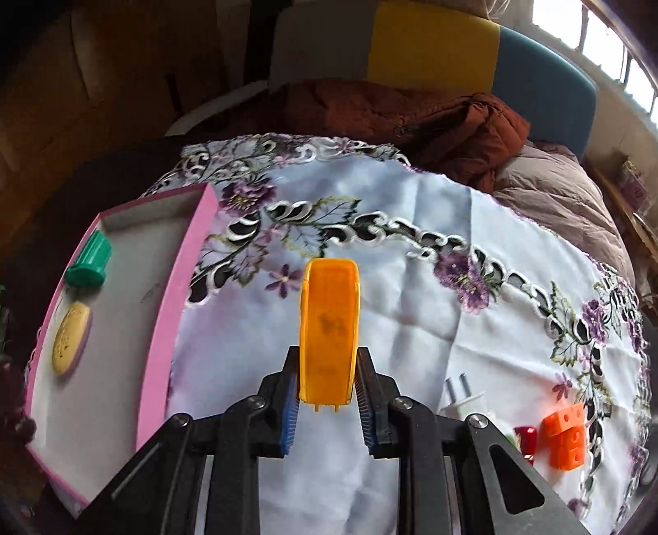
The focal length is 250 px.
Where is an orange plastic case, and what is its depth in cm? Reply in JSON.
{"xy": [330, 330], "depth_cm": 10.7}
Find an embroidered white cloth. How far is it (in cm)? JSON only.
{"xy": [412, 330], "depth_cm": 17.3}
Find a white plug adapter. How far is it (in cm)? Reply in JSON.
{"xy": [471, 408], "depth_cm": 11.7}
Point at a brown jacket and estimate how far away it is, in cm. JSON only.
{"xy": [412, 119], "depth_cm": 41.8}
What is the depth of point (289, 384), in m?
0.093
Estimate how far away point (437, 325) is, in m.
0.175
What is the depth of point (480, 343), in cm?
16.7
